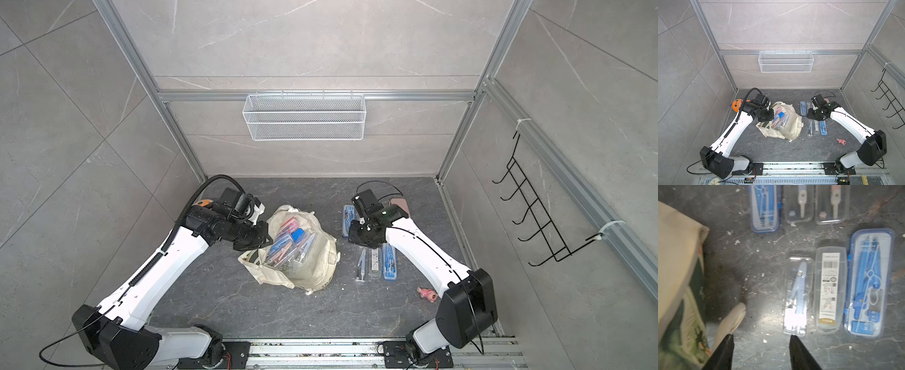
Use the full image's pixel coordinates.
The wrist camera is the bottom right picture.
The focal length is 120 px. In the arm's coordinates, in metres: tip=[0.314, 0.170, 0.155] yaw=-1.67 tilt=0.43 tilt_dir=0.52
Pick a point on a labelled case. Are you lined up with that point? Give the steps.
Labelled case: pixel (830, 289)
Where the gripper would land: (784, 289)
Offset right in the picture: about 0.079 m
Offset up in the picture: about 0.007 m
Picture right, in the arm's axes = (cos(yaw), sin(yaw)) = (cos(-1.67), sin(-1.67)) = (-0.099, -0.995)
Picture up, in the arm's axes = (-sin(yaw), cos(yaw)) = (0.995, -0.099)
Move = offset right * picture right + offset up * picture up = 0.079 * (-0.099, -0.995) + 0.007 * (0.995, -0.099) = (-0.001, -0.079) m
Goal = tip + move = (0.314, 0.170) + (-0.001, -0.079) = (0.313, 0.091) m
Length of the move = sqrt((-0.001)^2 + (-0.079)^2) = 0.079 m
Lined up (within 0.02 m)? 0.079 >= 0.02, so no
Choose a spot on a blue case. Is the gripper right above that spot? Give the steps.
Blue case: pixel (869, 282)
Where the gripper would land: (784, 289)
Offset right in the picture: about 0.130 m
Offset up in the picture: about 0.023 m
Picture right, in the arm's axes = (cos(yaw), sin(yaw)) = (cos(-1.67), sin(-1.67)) = (-0.099, -0.995)
Picture up, in the arm's axes = (-sin(yaw), cos(yaw)) = (0.995, -0.099)
Move = offset right * picture right + offset up * picture up = 0.130 * (-0.099, -0.995) + 0.023 * (0.995, -0.099) = (0.010, -0.132) m
Goal = tip + move = (0.314, 0.170) + (0.010, -0.132) = (0.324, 0.038) m
Length of the move = sqrt(0.010^2 + (-0.132)^2) = 0.132 m
Lined up (within 0.02 m)? 0.132 >= 0.02, so no
